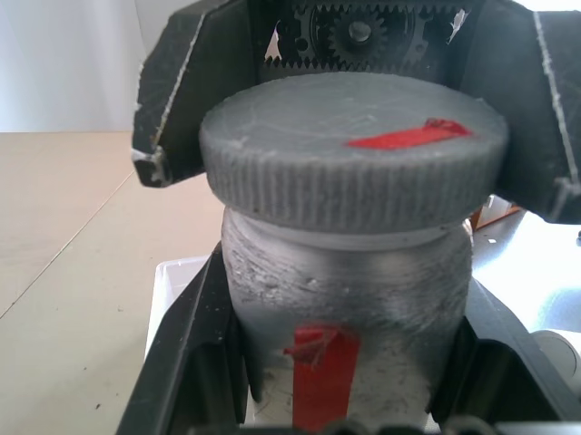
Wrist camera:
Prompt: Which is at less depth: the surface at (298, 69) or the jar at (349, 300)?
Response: The jar at (349, 300)

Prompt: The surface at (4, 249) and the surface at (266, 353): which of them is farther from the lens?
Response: The surface at (4, 249)

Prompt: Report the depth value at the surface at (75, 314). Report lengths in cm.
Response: 26.5 centimeters

